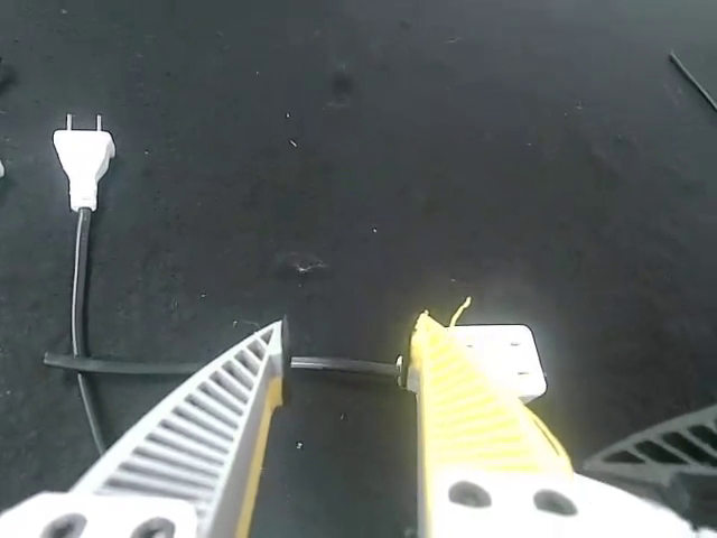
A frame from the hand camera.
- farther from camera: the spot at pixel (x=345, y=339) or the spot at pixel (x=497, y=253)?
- The spot at pixel (x=497, y=253).
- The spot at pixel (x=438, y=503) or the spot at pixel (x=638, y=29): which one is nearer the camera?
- The spot at pixel (x=438, y=503).
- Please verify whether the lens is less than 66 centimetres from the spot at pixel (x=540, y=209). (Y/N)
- Y.
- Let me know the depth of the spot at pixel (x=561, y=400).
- 21.6 centimetres.
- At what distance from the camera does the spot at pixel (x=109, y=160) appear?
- 24.1 centimetres.
